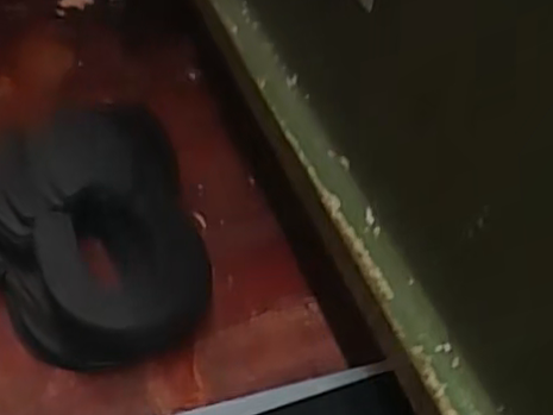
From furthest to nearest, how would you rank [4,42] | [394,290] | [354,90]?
[4,42] > [354,90] > [394,290]

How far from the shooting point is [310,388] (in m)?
0.427

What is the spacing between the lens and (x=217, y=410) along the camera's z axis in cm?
41.1

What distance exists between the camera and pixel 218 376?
460 millimetres

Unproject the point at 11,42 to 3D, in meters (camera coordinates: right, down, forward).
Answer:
(-0.217, -0.135, 0.663)

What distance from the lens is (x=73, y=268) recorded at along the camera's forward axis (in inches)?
18.26

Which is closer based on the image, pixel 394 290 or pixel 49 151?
pixel 394 290

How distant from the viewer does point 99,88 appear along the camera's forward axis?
0.613 m

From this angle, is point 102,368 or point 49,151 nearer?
point 102,368

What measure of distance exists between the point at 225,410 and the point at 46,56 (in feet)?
1.197

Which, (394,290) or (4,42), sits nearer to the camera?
(394,290)

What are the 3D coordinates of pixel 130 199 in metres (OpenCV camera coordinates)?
(-0.089, -0.005, 0.495)

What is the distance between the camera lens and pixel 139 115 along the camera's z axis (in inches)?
22.49

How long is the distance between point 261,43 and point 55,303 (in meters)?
0.208

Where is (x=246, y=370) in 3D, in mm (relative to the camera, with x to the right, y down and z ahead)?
(-17, 94, 464)

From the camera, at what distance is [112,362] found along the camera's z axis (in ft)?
1.502

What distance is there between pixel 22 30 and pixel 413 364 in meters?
0.462

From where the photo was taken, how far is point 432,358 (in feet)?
1.205

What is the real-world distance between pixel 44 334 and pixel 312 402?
0.514 ft

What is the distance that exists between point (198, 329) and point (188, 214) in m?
0.098

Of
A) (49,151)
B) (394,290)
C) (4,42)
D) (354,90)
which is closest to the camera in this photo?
(394,290)

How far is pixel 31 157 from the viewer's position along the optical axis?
1.789ft

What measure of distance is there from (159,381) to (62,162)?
0.167 metres
